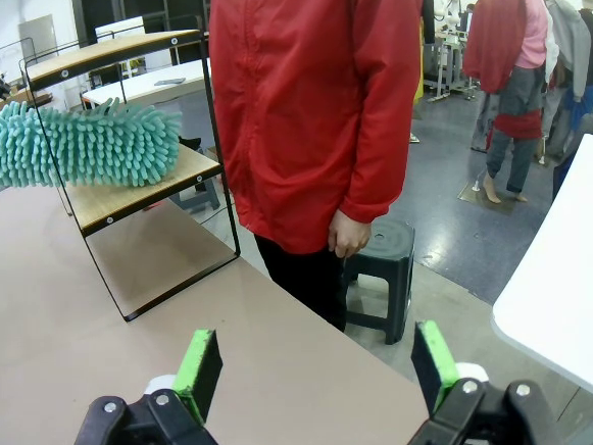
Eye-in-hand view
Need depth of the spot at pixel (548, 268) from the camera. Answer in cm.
50.8 centimeters
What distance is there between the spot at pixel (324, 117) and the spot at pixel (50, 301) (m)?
0.537 meters
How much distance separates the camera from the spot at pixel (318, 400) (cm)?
37.1 centimeters
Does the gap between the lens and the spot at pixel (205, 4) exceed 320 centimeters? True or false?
true
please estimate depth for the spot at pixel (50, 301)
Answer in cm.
50.4 centimeters
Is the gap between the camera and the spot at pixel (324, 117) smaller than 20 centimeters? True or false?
false
